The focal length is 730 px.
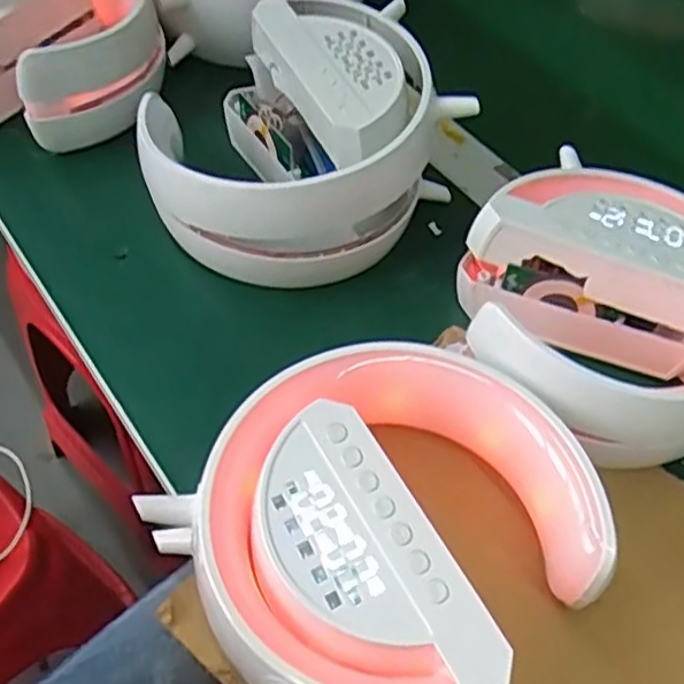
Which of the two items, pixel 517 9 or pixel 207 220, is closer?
pixel 207 220

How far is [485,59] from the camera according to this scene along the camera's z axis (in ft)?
3.742

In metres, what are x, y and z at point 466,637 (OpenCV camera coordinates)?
(0.041, 0.098, 0.239)

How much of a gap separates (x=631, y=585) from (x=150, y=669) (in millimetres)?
274

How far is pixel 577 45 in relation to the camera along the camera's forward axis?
1.055 m

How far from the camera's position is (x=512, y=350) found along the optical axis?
318 mm

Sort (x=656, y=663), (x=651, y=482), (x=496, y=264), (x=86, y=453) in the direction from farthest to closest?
(x=86, y=453), (x=496, y=264), (x=651, y=482), (x=656, y=663)

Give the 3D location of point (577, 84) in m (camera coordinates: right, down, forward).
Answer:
(0.354, -0.386, 1.115)

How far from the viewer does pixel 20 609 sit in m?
0.619

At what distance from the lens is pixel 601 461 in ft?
1.079

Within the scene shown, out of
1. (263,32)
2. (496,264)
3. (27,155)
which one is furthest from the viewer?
(27,155)

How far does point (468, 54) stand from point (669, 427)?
3.214 ft

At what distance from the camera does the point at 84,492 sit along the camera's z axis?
3.450ft

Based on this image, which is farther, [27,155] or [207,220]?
[27,155]

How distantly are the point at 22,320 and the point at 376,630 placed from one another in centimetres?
72.5

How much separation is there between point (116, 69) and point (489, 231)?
0.253 metres

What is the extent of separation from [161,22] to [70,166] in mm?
116

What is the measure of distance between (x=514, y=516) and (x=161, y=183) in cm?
23.5

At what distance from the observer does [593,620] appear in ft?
0.976

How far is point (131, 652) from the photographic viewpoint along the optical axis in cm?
43.2

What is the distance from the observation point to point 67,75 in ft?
1.437

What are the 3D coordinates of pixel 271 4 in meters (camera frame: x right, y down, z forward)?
(-0.039, -0.190, 0.423)

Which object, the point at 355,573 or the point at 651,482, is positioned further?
the point at 651,482
